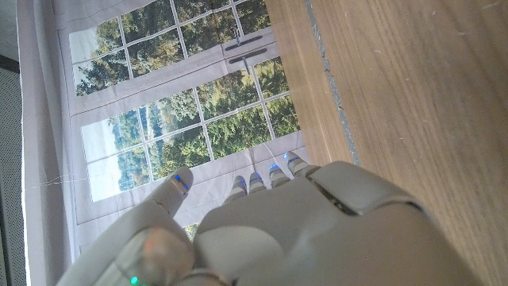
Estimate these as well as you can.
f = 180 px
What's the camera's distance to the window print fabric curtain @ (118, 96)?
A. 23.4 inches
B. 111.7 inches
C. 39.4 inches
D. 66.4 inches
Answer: A. 23.4 inches
